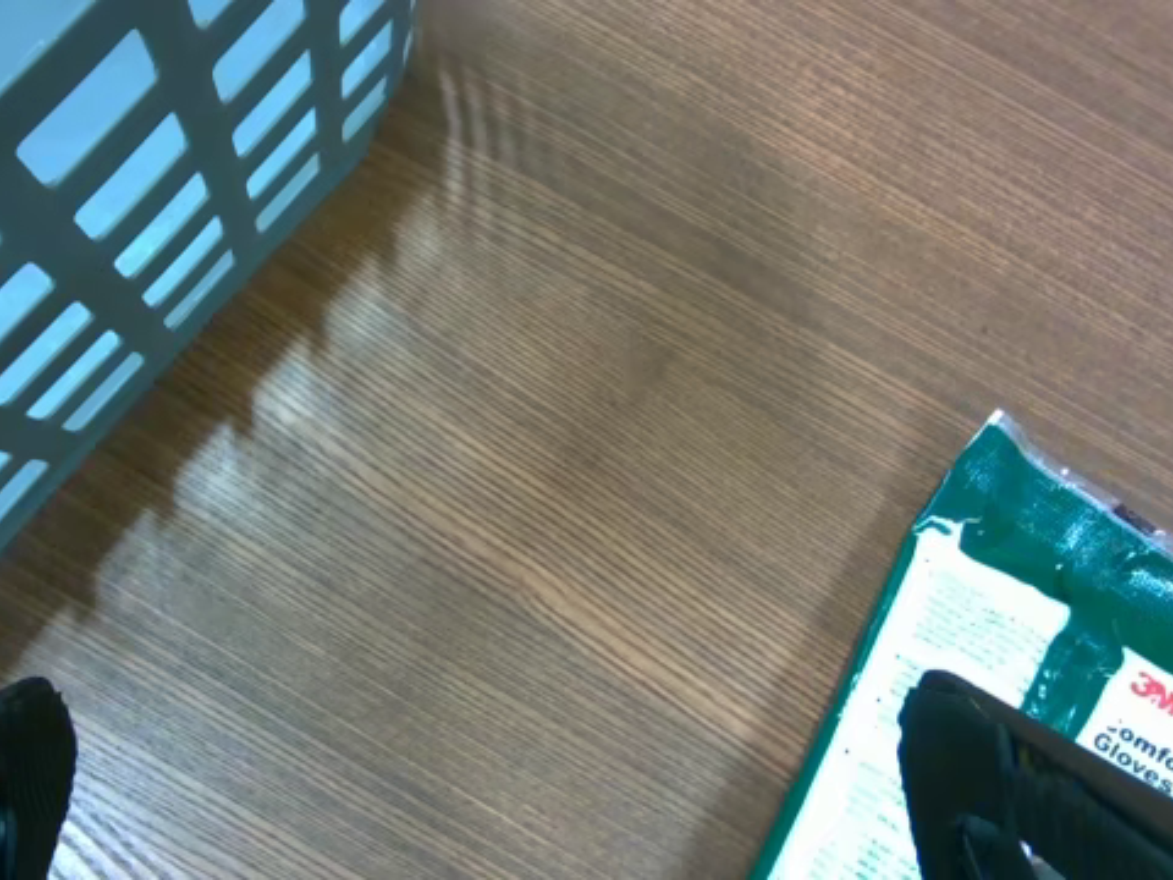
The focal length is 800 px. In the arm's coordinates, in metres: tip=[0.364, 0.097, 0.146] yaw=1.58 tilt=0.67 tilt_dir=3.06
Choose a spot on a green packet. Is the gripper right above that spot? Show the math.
Green packet: at (1049, 600)
Going straight down, the gripper lands at: (449, 653)
Gap right in the image ≈ 0.196 m
Gap up in the image ≈ 0.017 m
Image right, in the arm's axes = (cos(yaw), sin(yaw)) = (cos(1.58), sin(1.58)) = (-0.009, 1.000)
Image up, in the arm's axes = (-sin(yaw), cos(yaw)) = (-1.000, -0.009)
Move = gap right × image right + gap up × image up = 0.196 × (-0.009, 1.000) + 0.017 × (-1.000, -0.009) = (-0.019, 0.196) m
New position = tip + move = (0.364, 0.097) + (-0.019, 0.196) = (0.345, 0.293) m
Length of the move = √((-0.019)² + 0.196²) = 0.197 m
Lined up (within 0.02 m)? 0.197 ≥ 0.02, so no
